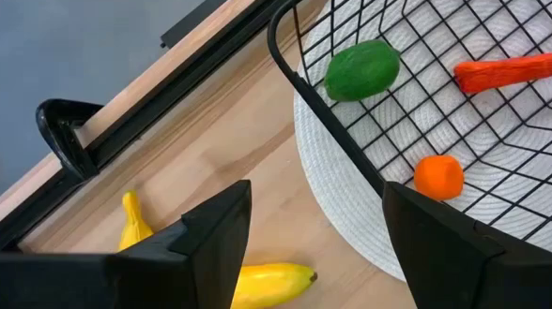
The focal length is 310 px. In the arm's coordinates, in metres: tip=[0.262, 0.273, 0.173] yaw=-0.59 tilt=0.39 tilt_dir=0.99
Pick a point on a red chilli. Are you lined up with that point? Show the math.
Red chilli: at (524, 70)
Spot straight below the gripper: (308, 170)
Gap right in the image ≈ 0.185 m
Gap up in the image ≈ 0.087 m
Image right, in the arm's axes = (cos(yaw), sin(yaw)) = (cos(-0.59), sin(-0.59)) = (0.831, -0.556)
Image up, in the arm's axes = (-sin(yaw), cos(yaw)) = (0.556, 0.831)
Move = gap right * image right + gap up * image up = 0.185 * (0.831, -0.556) + 0.087 * (0.556, 0.831) = (0.202, -0.031) m
New position = tip + move = (0.262, 0.273) + (0.202, -0.031) = (0.464, 0.242) m
Distance to move = sqrt(0.202^2 + (-0.031)^2) = 0.204 m
Lined up (within 0.02 m)? 0.204 >= 0.02, so no
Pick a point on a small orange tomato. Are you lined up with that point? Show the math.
Small orange tomato: at (437, 175)
Spot straight below the gripper: (308, 170)
Gap right in the image ≈ 0.111 m
Gap up in the image ≈ -0.003 m
Image right, in the arm's axes = (cos(yaw), sin(yaw)) = (cos(-0.59), sin(-0.59)) = (0.831, -0.556)
Image up, in the arm's axes = (-sin(yaw), cos(yaw)) = (0.556, 0.831)
Move = gap right * image right + gap up * image up = 0.111 * (0.831, -0.556) + (-0.003) * (0.556, 0.831) = (0.091, -0.064) m
New position = tip + move = (0.262, 0.273) + (0.091, -0.064) = (0.353, 0.209) m
Distance to move = sqrt(0.091^2 + (-0.064)^2) = 0.111 m
Lined up (within 0.02 m)? 0.111 >= 0.02, so no
